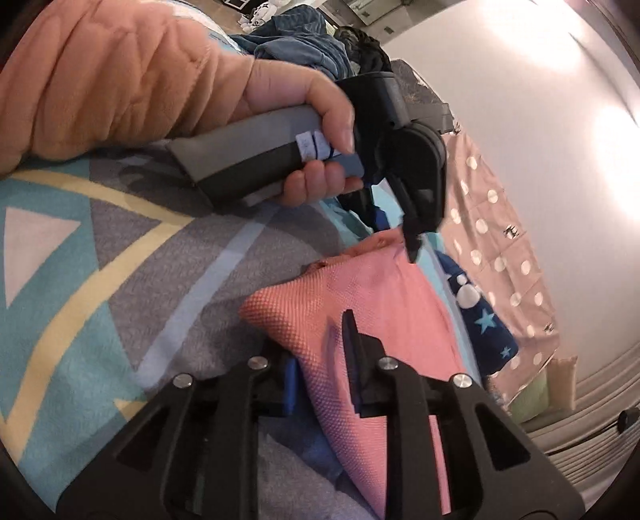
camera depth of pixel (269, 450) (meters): 0.075
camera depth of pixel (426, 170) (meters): 0.138
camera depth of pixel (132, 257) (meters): 0.079
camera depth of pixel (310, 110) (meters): 0.119
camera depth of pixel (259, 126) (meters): 0.106
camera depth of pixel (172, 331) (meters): 0.079
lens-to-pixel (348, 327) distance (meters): 0.102
